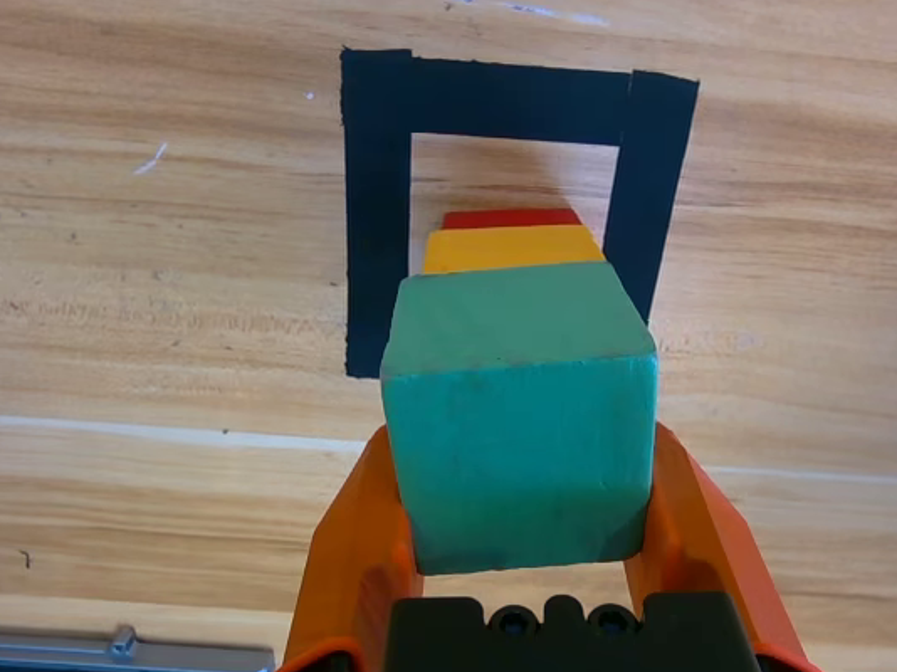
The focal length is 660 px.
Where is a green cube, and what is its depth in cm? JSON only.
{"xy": [521, 420], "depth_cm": 10.0}
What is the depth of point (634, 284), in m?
0.218
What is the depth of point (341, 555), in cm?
10.0
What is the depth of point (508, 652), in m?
0.074
